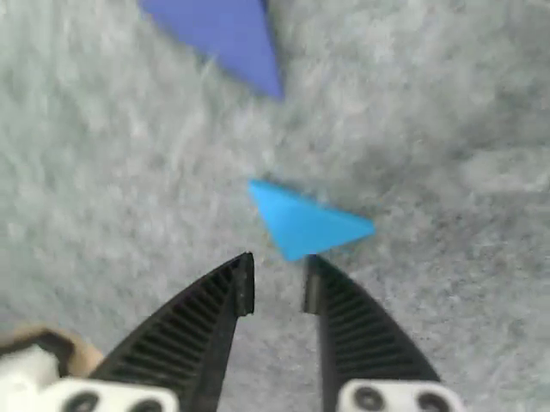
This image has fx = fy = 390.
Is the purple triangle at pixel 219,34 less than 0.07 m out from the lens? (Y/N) N.
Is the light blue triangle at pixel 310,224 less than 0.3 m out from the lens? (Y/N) Y.
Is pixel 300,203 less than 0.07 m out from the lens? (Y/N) N.
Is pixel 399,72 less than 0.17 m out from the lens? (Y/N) Y.
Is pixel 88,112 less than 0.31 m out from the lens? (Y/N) Y.
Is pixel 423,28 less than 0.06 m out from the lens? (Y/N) N.
